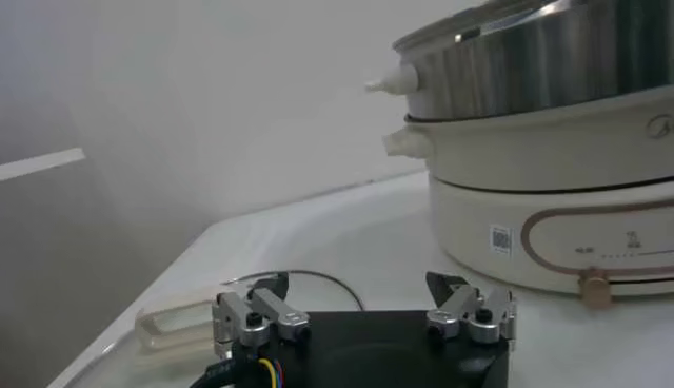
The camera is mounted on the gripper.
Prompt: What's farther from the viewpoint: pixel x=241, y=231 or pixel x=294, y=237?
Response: pixel x=241, y=231

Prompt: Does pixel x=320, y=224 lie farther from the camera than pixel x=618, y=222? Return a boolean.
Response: true

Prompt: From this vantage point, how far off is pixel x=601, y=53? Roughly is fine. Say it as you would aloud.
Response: nineteen centimetres

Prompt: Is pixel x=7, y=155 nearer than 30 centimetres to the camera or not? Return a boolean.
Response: false

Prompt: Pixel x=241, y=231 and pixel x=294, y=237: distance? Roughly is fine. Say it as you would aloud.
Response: fifteen centimetres

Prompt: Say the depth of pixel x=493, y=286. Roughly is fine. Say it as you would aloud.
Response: twenty-nine centimetres

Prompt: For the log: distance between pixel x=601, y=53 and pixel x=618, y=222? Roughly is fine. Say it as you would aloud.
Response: ten centimetres

